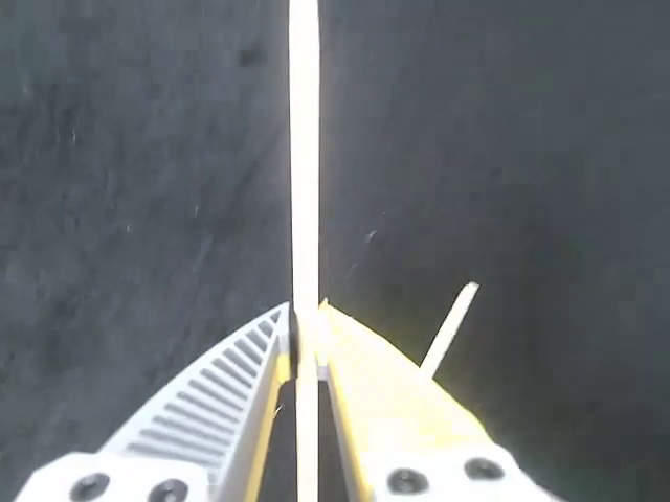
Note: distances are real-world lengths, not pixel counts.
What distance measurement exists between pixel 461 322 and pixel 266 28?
0.501 ft

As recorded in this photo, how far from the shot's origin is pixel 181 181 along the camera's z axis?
196 mm

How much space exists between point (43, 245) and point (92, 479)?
0.464ft

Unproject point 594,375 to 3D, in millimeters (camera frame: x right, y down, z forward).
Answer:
(126, 61, 222)

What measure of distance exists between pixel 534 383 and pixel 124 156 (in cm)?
20.4

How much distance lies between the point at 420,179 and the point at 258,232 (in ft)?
0.248

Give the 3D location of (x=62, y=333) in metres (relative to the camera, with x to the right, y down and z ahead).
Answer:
(-0.102, 0.034, 0.186)

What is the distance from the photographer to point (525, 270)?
21.9cm

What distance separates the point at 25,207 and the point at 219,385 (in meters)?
0.135

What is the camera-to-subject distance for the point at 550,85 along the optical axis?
22.2 centimetres

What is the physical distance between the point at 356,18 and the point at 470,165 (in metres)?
0.082

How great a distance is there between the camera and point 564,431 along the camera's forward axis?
0.219 metres

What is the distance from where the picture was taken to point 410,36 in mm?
211

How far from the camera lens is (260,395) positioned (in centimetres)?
10.1

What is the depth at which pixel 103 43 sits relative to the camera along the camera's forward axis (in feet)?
0.628

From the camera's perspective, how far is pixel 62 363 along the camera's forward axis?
0.610 feet

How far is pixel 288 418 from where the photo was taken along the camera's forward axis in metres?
0.192

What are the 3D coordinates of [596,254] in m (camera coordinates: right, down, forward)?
(0.128, 0.005, 0.225)
